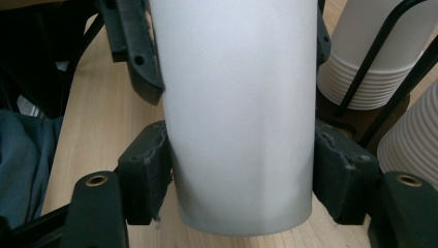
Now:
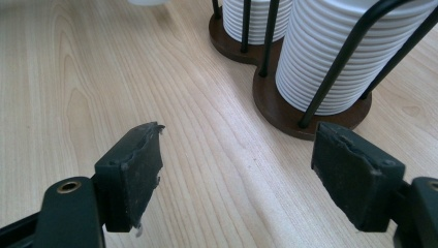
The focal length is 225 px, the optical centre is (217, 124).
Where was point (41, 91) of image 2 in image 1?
[133, 122]
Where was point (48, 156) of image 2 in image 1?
hidden
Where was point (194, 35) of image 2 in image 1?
hidden
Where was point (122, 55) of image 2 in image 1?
hidden
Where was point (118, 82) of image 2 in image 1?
hidden
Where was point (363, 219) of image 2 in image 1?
on the gripper
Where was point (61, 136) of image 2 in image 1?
hidden
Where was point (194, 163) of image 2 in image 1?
[278, 234]
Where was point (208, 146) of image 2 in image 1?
hidden
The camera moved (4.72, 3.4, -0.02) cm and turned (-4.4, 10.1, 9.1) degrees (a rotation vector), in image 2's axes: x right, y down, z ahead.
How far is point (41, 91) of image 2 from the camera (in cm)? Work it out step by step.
In image 1: (133, 122)
Lens distortion: small
With the camera's turn undone = (133, 122) rotated by (4.4, -10.1, -9.1) degrees = (83, 122)
Shift in x = 83 - 41 = 42 px
Pixels from centre = 83 - 217 = -134 px
Depth = (focal length * move right - pixels from centre * move ahead) / shift = (225 * 4.72 - (-134) * (-0.02)) / 42 = (1062 - 2.68) / 42 = 1059.32 / 42 = 25.2 cm
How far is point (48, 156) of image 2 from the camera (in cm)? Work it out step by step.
In image 1: hidden, so can't triangulate
Estimated depth ≈ 20.3 cm
